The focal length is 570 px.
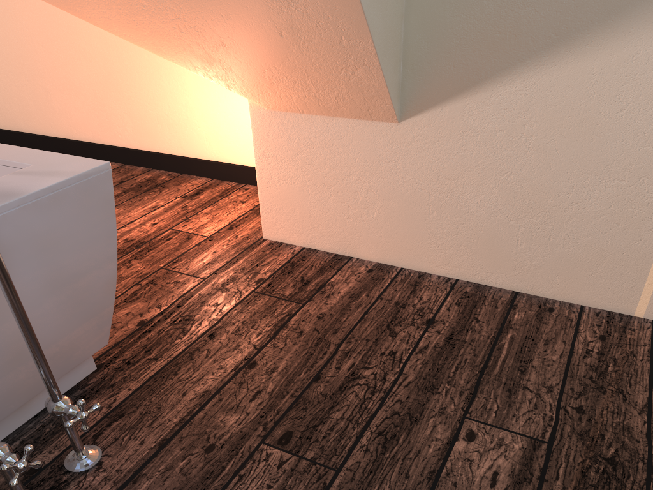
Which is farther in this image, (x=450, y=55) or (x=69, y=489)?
(x=450, y=55)

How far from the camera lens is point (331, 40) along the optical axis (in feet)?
5.24

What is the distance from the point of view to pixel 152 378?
1638mm

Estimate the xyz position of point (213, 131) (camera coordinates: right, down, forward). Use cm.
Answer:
(-59, -71, 293)

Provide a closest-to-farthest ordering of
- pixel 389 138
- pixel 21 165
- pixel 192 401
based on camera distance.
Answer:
pixel 21 165 < pixel 192 401 < pixel 389 138

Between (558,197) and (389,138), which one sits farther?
(389,138)

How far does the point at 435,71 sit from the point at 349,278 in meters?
0.78

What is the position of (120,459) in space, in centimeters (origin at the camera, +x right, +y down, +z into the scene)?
(-51, 47, 139)

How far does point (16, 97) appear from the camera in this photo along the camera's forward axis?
11.5 ft

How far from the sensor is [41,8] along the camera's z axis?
3.04 metres

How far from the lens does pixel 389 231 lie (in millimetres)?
2090

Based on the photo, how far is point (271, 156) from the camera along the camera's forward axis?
2.16 m

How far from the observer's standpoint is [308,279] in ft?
6.86

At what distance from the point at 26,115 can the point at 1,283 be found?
2.96 metres

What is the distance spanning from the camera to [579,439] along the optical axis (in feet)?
4.59

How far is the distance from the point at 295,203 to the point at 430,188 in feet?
1.85

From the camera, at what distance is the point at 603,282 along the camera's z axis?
1.82 m

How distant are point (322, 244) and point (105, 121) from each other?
1.76 metres

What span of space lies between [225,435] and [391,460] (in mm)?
425

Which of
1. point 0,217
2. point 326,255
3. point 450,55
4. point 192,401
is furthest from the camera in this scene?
point 326,255

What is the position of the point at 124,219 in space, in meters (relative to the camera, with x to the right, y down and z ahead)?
(-0.94, -0.22, 2.62)

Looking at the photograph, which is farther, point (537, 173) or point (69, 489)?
point (537, 173)

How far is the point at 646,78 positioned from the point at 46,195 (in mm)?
1485
